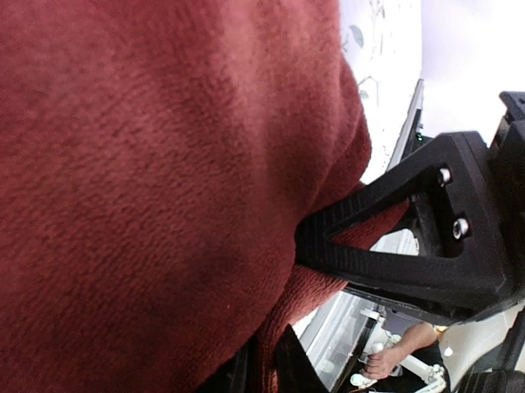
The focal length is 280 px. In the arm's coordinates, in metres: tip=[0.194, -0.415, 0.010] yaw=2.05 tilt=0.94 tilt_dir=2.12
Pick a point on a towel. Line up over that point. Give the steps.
Towel: at (175, 133)
Where the gripper would land: (260, 333)
Offset right in the picture ~ -0.023 m
Offset up in the picture ~ 0.075 m
Picture right, in the arm's axes = (cos(yaw), sin(yaw)) = (cos(2.05), sin(2.05)) = (-0.461, 0.887)
Picture up, in the arm's axes = (-sin(yaw), cos(yaw)) = (-0.887, -0.461)
Move = offset right * picture right + offset up * picture up = -0.023 * (-0.461, 0.887) + 0.075 * (-0.887, -0.461) = (-0.056, -0.055) m
New position = tip + move = (0.194, -0.415) + (-0.056, -0.055) = (0.138, -0.470) m
Length of the move = sqrt((-0.056)**2 + (-0.055)**2) = 0.078 m
Already lined up (within 0.02 m)? 0.078 >= 0.02, so no
